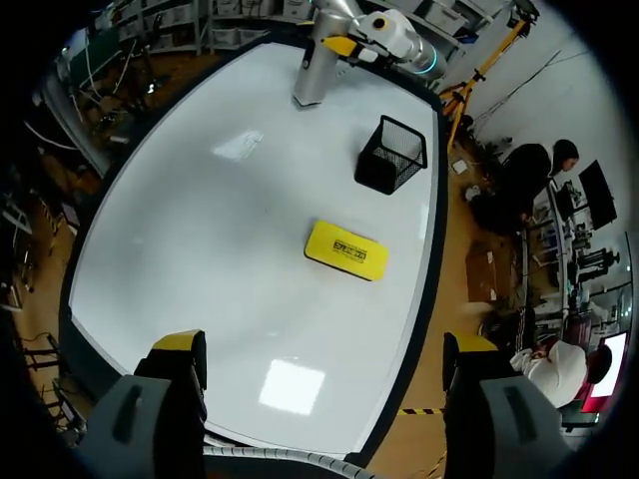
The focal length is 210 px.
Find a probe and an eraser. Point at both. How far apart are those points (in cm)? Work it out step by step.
Probe: at (315, 65), depth ≈ 23.3 cm
Eraser: at (346, 250), depth ≈ 27.1 cm
Offset across the image ≈ 28.3 cm
Depth offset = 27.1 - 23.3 = 3.8 cm
Total distance = √(offset across the image² + depth offset²) = √(28.3² + 3.8²) = 28.6 cm
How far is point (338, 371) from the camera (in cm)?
25.2
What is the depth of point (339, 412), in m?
0.235
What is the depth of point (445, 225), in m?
0.366
